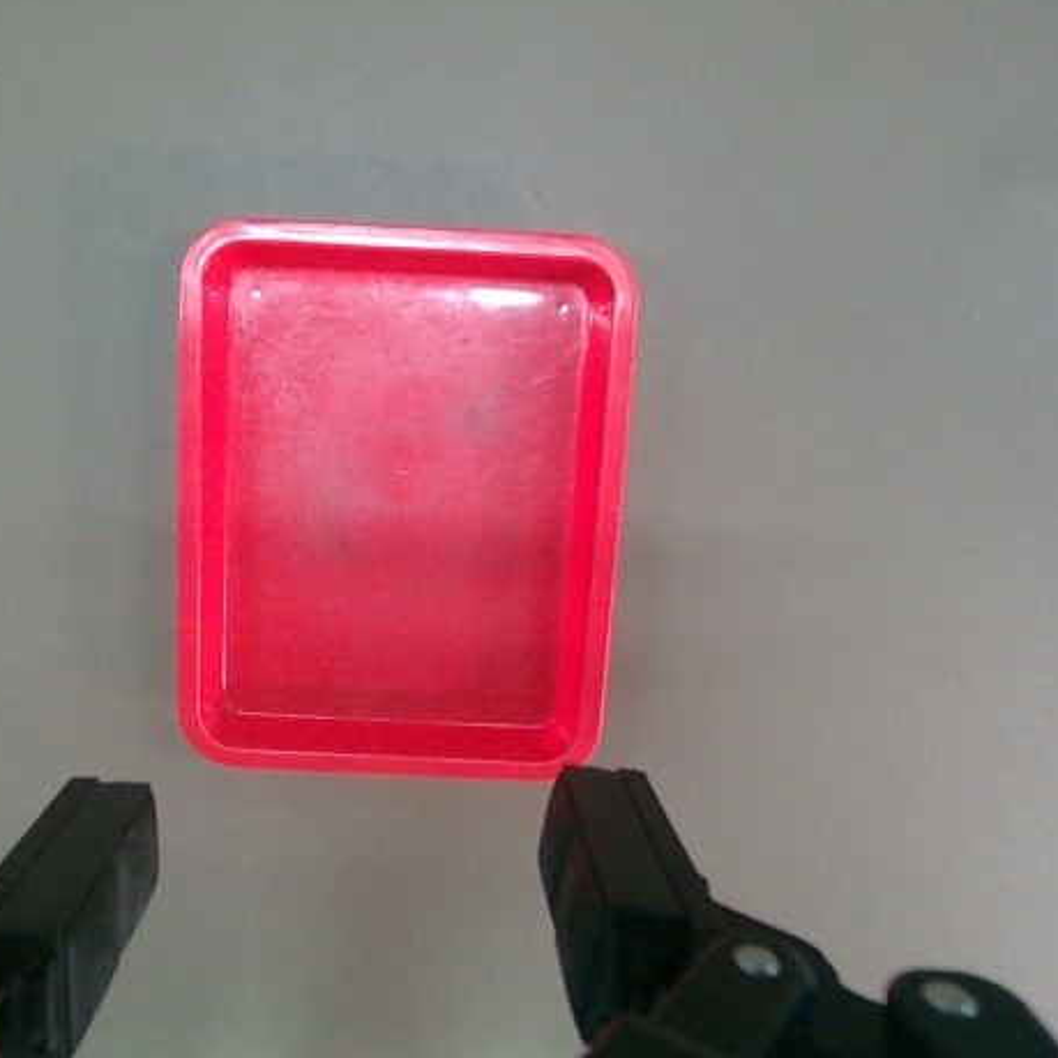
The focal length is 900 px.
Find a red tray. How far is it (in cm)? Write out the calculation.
Position in the image: (404, 395)
Endpoints: (386, 770), (412, 229)
Apparent size = sqrt((412 - 386)**2 + (770 - 229)**2) = 542 px
True size ~ 32.9 cm
Distance from the camera = focal length * true size / apparent size = 900 * 32.9 / 542 = 54.6 cm
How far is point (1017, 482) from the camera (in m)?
0.557
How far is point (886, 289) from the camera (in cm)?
53.9
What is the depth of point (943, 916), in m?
0.606
